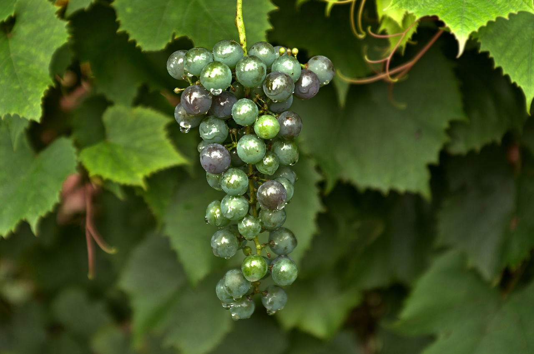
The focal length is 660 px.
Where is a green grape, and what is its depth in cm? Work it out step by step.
Location: (215, 77)
Edge pixels: (213, 94), (218, 61)
Size in pixels = sqrt((218 - 213)**2 + (94 - 61)**2) = 33 px
True size ~ 1.6 cm
Depth = focal length * true size / size in pixels = 660 * 1.6 / 33 = 32.0 cm
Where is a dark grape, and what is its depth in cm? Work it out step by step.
Location: (278, 86)
Edge pixels: (263, 81), (293, 91)
Size in pixels = sqrt((293 - 263)**2 + (91 - 81)**2) = 32 px
True size ~ 1.5 cm
Depth = focal length * true size / size in pixels = 660 * 1.5 / 32 = 30.9 cm
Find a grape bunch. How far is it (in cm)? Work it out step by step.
Location: (248, 156)
Edge pixels: (235, 41), (252, 312)
Size in pixels = sqrt((252 - 235)**2 + (312 - 41)**2) = 272 px
True size ~ 13.6 cm
Depth = focal length * true size / size in pixels = 660 * 13.6 / 272 = 33.0 cm
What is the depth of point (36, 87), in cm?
40.2
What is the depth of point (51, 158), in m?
0.47
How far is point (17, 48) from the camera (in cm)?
41.2
